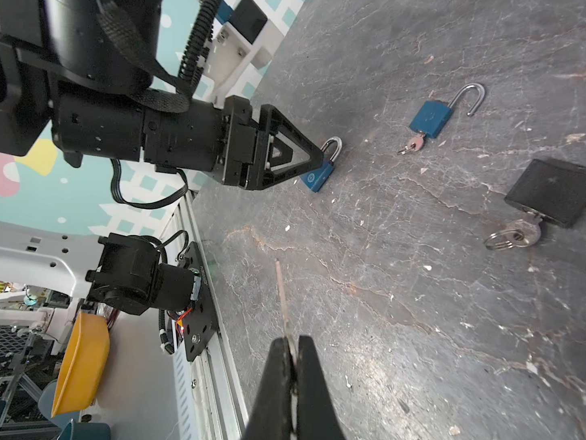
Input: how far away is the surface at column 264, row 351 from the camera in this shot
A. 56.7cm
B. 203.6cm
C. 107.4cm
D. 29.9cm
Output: D
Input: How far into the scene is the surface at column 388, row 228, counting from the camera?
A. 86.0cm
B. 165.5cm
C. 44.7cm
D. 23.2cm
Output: D
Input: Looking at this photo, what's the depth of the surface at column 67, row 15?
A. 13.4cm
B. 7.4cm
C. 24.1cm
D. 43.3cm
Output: A
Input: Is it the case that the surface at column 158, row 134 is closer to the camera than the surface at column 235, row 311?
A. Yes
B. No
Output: A
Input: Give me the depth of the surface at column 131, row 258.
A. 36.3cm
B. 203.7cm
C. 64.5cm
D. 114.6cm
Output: A
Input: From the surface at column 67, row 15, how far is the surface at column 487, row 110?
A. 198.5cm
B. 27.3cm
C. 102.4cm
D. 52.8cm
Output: B
